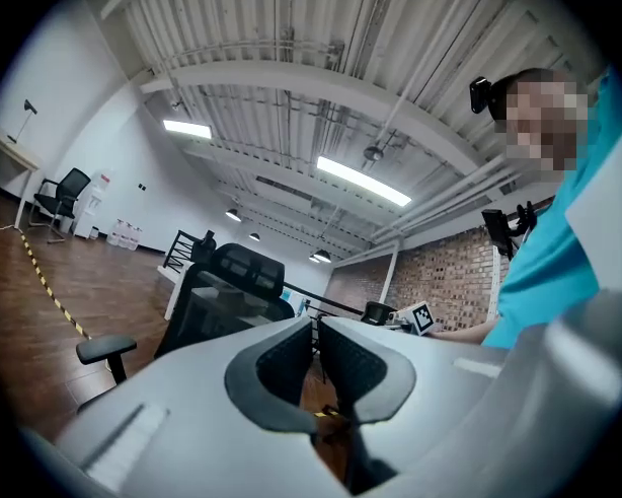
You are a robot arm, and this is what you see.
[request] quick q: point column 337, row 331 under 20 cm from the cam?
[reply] Yes.
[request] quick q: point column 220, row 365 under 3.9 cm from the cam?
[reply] No.
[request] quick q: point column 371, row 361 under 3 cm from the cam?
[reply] No.
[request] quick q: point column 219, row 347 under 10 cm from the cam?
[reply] Yes.
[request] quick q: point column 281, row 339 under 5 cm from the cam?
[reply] No.
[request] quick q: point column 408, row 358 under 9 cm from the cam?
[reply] Yes.
